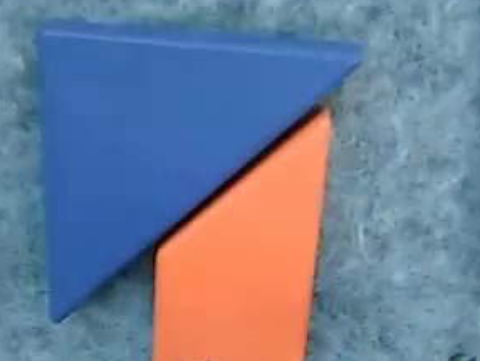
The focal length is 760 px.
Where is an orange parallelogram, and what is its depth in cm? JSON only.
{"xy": [235, 271], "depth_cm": 12.0}
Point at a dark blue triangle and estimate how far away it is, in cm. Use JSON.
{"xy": [153, 115], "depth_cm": 11.0}
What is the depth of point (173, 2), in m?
0.11
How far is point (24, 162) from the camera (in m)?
0.12
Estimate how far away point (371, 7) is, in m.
0.11
